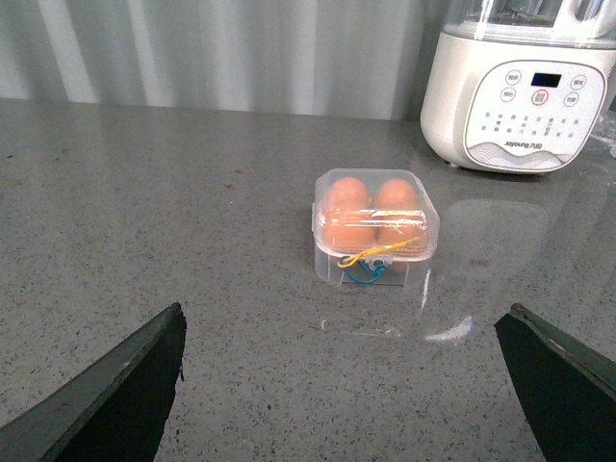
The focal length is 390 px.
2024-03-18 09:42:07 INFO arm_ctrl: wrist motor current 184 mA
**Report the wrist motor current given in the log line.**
184 mA

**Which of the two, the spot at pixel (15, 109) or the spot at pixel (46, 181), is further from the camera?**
the spot at pixel (15, 109)

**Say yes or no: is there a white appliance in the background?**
Yes

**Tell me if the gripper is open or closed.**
Open

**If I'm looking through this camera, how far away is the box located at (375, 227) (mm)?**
301 mm

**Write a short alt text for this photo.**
A clear container holding orange items sits on a speckled dark countertop between two gripper fingers, with a white appliance behind it.

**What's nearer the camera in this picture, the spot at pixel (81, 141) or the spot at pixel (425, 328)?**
the spot at pixel (425, 328)

